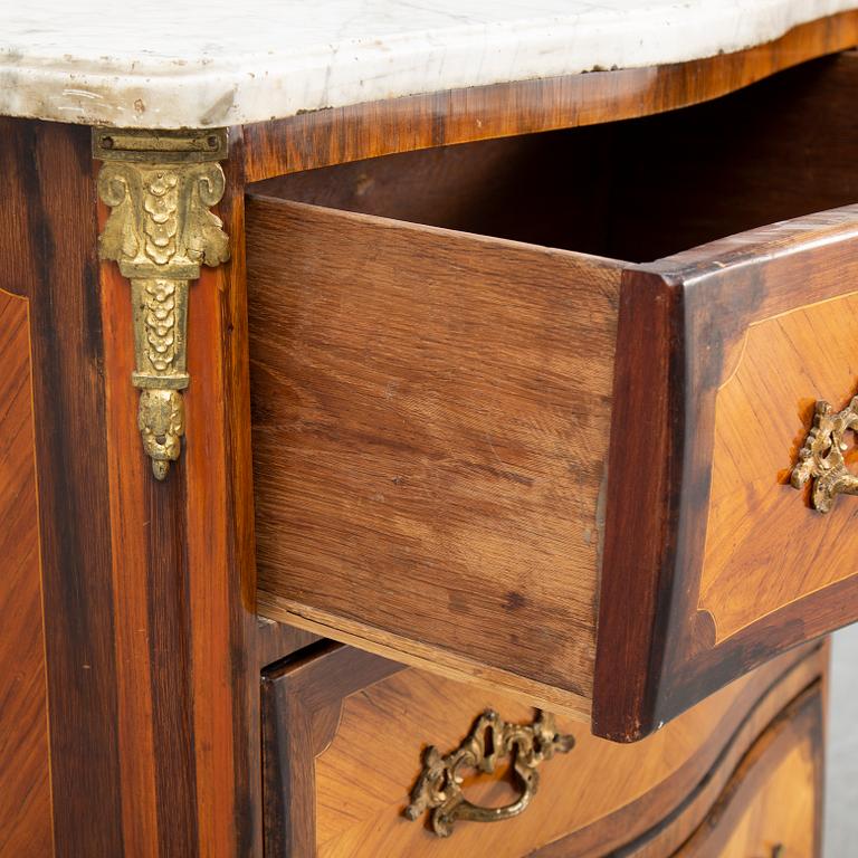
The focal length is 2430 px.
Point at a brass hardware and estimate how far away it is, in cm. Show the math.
Pixel: (160, 256)
Edges: (160, 132), (163, 477)
Size in pixels = sqrt((163 - 160)^2 + (477 - 132)^2) = 345 px
True size: about 13.3 cm
Distance = focal length * true size / size in pixels = 2430 * 13.3 / 345 = 93.7 cm
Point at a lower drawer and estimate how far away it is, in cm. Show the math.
Pixel: (580, 790)
Edges: (267, 759), (817, 777)
Size in pixels = sqrt((817 - 267)^2 + (777 - 759)^2) = 550 px
True size: about 26.2 cm
Distance = focal length * true size / size in pixels = 2430 * 26.2 / 550 = 115.8 cm
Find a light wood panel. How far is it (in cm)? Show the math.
Pixel: (431, 439)
Edges: (360, 216), (507, 685)
Size in pixels = sqrt((507 - 360)^2 + (685 - 216)^2) = 491 px
True size: about 18.8 cm
Distance = focal length * true size / size in pixels = 2430 * 18.8 / 491 = 93.0 cm
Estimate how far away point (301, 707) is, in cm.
103.3
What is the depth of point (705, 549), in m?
0.894
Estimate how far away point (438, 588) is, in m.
0.944
